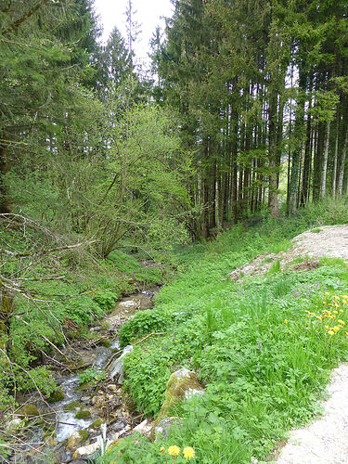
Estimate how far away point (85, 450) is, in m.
3.209
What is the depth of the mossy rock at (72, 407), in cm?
406.2
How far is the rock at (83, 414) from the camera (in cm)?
384.5
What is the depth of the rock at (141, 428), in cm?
307.0
